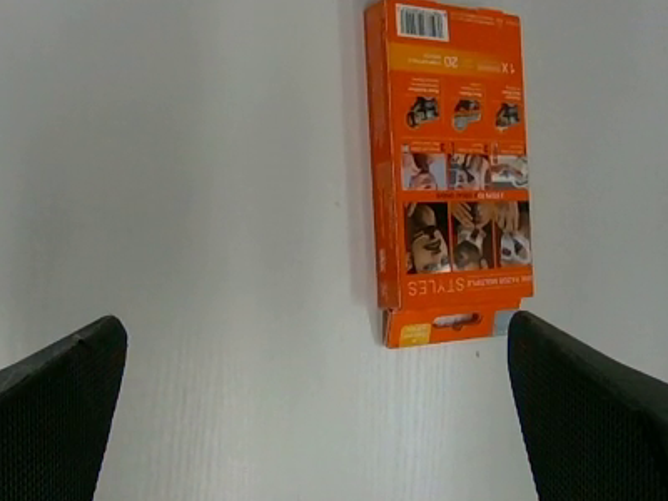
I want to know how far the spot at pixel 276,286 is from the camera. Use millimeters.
about 351 mm

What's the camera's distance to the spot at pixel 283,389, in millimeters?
about 352 mm

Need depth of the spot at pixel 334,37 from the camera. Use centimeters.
about 37.1 cm

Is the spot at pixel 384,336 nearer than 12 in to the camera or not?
no

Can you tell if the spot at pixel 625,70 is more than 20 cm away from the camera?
yes

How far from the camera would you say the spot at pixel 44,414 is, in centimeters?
about 10.5 cm

